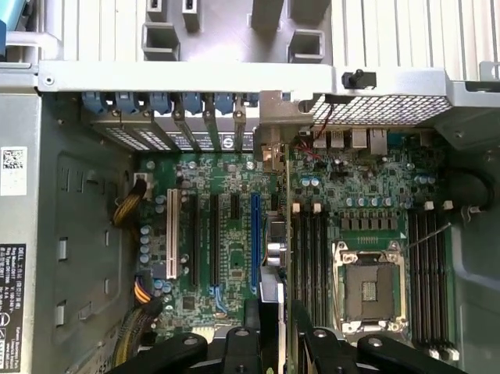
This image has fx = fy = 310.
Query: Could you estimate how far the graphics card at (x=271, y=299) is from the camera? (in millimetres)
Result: approximately 120 mm
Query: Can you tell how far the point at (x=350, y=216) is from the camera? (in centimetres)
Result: approximately 31.7 cm
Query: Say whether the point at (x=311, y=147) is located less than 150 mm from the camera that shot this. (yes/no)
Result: no
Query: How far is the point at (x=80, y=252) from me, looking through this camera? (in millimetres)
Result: approximately 206 mm
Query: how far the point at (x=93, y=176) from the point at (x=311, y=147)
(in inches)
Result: approximately 7.9 in
